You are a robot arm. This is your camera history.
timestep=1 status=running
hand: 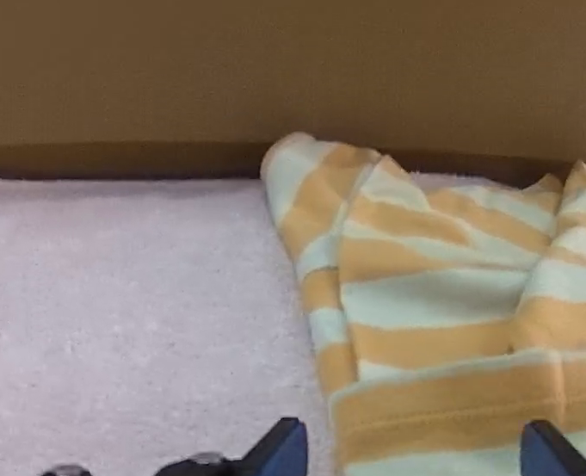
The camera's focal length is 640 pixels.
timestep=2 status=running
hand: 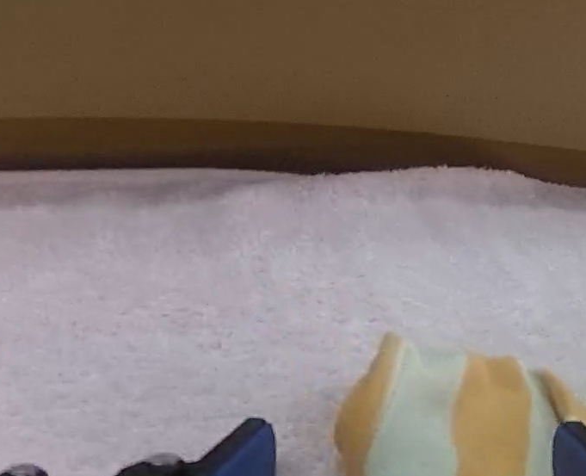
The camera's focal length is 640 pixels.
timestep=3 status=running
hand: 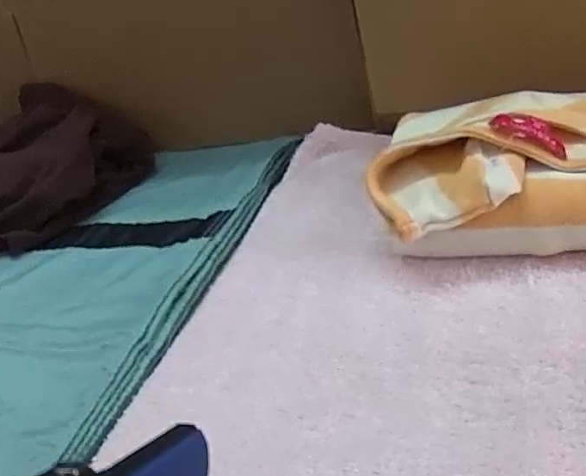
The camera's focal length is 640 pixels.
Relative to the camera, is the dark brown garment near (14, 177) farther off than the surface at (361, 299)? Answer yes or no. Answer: yes
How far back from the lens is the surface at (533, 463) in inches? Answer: approx. 8.1 inches
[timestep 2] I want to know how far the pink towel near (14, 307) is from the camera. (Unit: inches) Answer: approx. 7.5 inches
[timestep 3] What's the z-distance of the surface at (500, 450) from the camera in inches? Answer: approx. 8.4 inches
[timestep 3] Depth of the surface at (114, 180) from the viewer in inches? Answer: approx. 20.4 inches
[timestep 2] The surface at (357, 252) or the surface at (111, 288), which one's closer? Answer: the surface at (111, 288)
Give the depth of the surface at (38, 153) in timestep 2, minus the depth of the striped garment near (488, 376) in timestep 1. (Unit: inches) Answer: 2.0 inches
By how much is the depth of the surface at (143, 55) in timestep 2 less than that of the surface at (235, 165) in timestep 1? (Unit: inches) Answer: 5.8 inches
